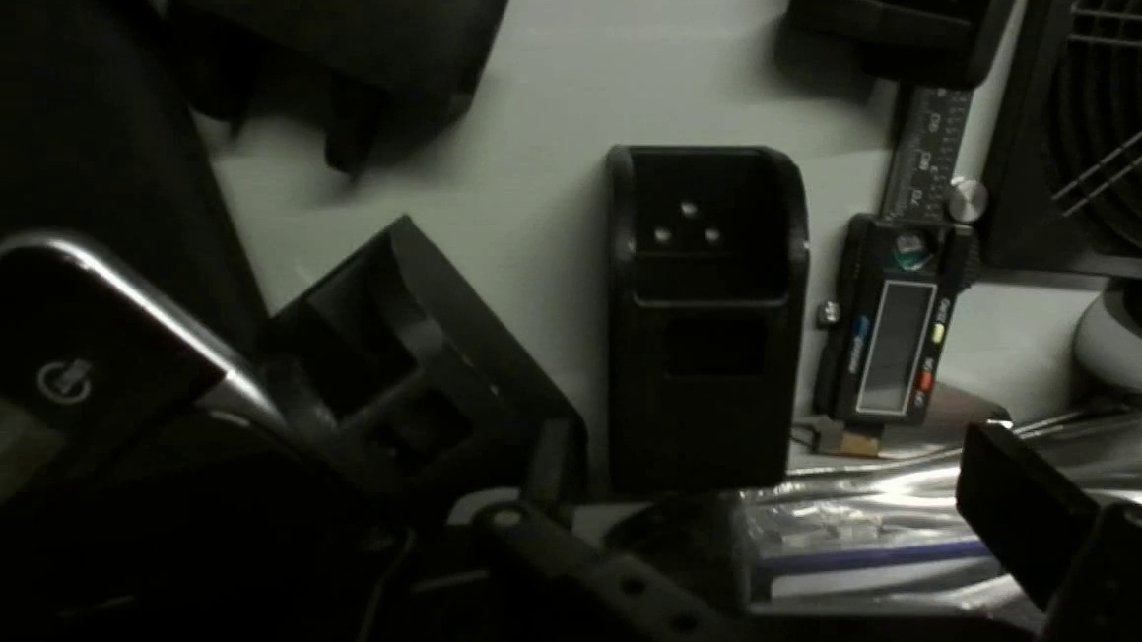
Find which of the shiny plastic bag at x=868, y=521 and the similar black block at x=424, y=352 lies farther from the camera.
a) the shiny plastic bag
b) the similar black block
a) the shiny plastic bag
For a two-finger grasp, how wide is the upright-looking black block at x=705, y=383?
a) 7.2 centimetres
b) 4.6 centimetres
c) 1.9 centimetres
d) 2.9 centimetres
b) 4.6 centimetres
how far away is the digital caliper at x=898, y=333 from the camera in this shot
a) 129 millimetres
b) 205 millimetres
b) 205 millimetres
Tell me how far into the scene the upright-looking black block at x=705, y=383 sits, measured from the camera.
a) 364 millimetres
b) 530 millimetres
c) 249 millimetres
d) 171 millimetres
d) 171 millimetres
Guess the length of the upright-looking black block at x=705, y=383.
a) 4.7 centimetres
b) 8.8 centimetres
b) 8.8 centimetres
